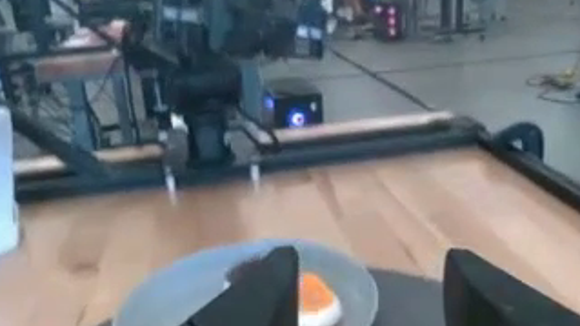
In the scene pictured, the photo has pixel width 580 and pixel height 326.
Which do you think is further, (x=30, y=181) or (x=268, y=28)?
(x=30, y=181)

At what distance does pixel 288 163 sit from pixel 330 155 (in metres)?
0.058

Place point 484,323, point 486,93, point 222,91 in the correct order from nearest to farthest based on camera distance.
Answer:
point 484,323
point 222,91
point 486,93

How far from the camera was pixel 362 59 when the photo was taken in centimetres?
422.7

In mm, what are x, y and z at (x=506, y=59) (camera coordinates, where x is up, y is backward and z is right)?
(777, -4363, 1632)

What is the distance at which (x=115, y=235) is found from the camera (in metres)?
0.625

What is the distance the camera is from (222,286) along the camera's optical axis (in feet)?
1.624

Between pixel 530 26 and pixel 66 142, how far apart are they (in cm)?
451.1

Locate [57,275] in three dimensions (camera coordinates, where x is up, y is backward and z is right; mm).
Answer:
(-106, -552, -216)

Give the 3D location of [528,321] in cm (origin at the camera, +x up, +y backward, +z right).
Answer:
(-2.0, -7.3, 3.1)

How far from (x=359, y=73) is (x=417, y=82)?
1.489 ft

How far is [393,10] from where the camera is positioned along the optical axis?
14.551 ft

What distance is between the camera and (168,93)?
73.3 cm

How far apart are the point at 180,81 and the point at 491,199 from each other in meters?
0.387

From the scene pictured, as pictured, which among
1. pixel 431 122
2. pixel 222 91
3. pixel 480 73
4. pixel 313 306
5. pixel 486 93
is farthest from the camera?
pixel 480 73

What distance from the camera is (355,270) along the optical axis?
0.471 metres

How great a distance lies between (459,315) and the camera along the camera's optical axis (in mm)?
91

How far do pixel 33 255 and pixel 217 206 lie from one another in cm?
19.7

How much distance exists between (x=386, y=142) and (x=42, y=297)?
474 mm

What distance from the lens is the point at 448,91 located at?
383.2 centimetres

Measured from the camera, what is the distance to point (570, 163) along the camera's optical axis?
2.726 m

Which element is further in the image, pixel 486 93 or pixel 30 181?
pixel 486 93

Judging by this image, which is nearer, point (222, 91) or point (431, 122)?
point (222, 91)
